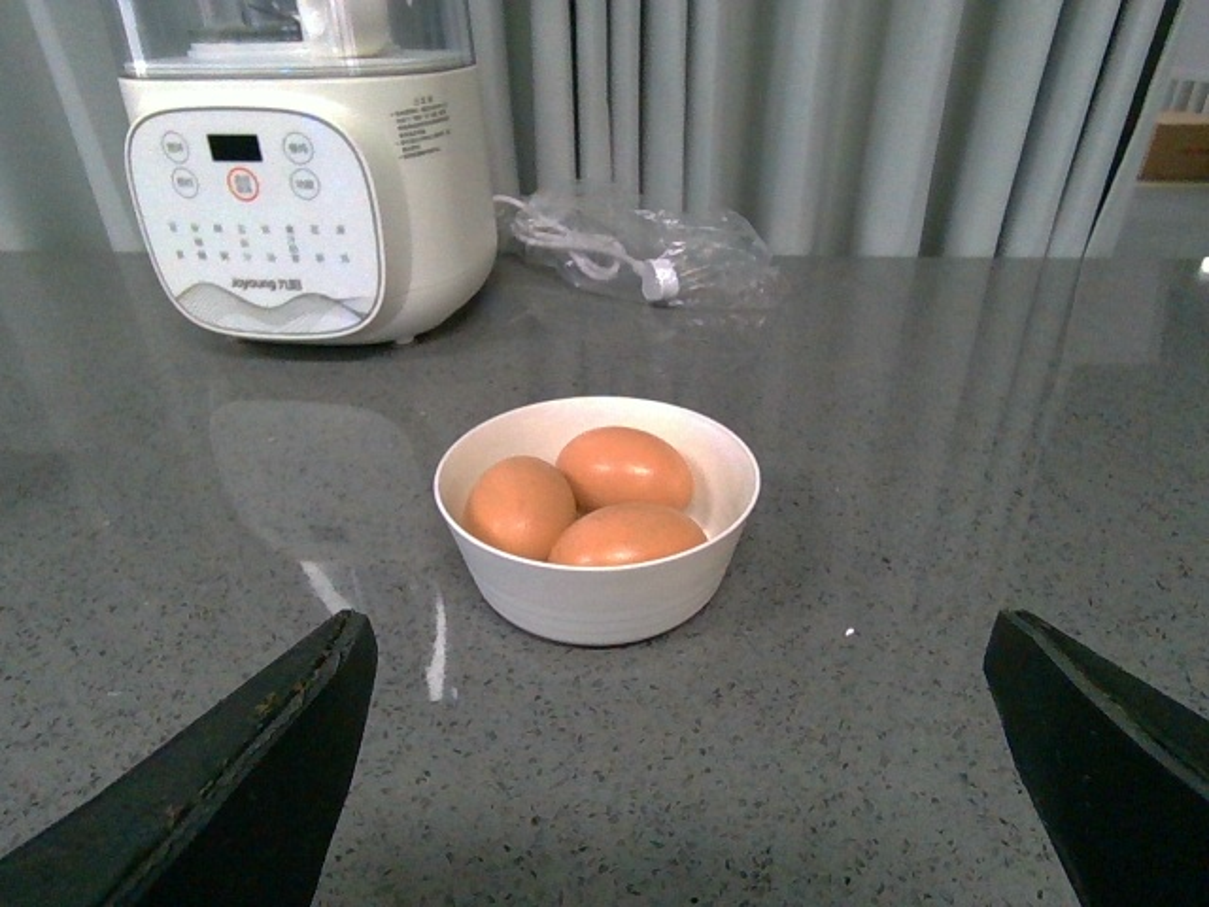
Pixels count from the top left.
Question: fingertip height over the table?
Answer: I'd estimate 0.121 m.

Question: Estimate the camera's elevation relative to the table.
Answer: It's 0.191 m up.

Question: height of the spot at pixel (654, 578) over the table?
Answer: It's 0.039 m up.

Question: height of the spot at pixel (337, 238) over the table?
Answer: It's 0.085 m up.

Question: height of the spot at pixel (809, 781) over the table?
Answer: Its height is 0.000 m.

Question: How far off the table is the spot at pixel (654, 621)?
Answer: Its height is 0.015 m.

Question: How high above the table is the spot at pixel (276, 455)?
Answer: Its height is 0.000 m.

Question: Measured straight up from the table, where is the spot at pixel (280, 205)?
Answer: It's 0.104 m up.

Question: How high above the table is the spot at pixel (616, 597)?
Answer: It's 0.033 m up.

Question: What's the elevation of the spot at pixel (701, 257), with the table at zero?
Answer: Its height is 0.035 m.

